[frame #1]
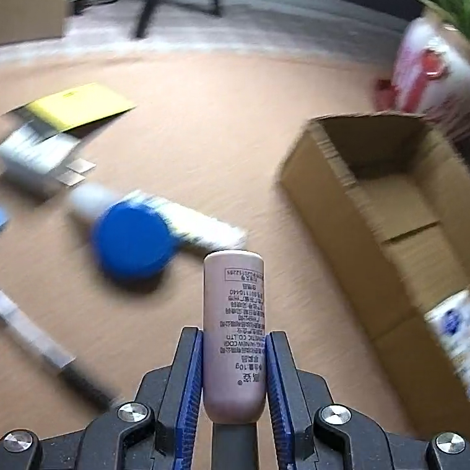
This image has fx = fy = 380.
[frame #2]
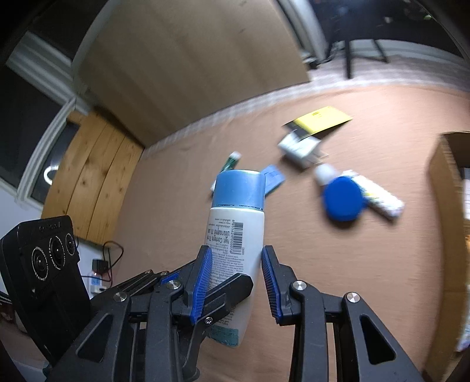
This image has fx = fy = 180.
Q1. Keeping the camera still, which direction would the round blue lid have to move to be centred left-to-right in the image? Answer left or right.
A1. Left.

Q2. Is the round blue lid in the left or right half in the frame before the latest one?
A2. Left.

